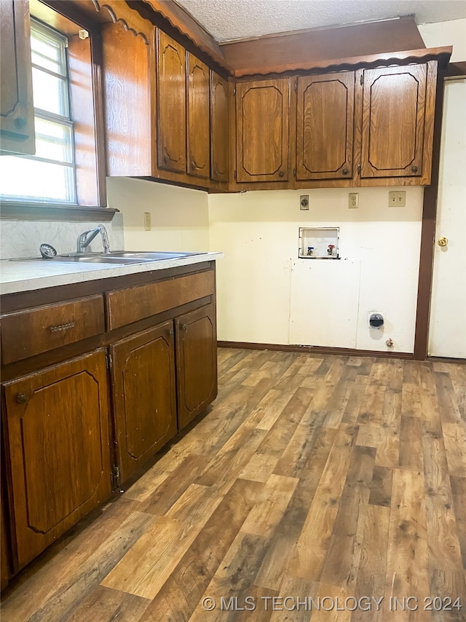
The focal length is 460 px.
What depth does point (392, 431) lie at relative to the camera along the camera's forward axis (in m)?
2.36

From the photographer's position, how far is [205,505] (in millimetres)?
1738

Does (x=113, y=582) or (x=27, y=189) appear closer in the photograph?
(x=113, y=582)

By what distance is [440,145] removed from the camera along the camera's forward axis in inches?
130

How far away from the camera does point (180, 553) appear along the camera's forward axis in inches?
58.0

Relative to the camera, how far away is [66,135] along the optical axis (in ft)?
7.60

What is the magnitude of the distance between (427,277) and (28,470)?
3044 millimetres

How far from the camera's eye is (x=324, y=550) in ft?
4.89

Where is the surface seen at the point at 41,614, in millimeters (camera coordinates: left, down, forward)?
(512, 812, 1239)

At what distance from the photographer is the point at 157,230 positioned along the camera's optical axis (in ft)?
9.86

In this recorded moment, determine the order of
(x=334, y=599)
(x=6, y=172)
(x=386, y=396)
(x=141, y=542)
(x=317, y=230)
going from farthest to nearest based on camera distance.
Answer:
(x=317, y=230) > (x=386, y=396) > (x=6, y=172) > (x=141, y=542) > (x=334, y=599)

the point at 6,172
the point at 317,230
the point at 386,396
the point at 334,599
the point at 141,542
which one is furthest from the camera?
the point at 317,230

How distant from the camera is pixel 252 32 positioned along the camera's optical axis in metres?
3.30

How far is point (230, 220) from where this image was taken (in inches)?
152

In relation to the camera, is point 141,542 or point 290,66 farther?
point 290,66

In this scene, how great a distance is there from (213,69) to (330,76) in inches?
31.5

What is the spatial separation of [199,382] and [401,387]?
1.41 metres

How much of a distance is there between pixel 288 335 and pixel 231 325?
502mm

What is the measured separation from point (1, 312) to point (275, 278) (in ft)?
9.29

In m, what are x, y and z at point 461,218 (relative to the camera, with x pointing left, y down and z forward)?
(-1.65, -0.67, 3.35)

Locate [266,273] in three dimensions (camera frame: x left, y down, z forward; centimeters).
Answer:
(-28, -31, 385)

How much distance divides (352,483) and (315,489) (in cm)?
16
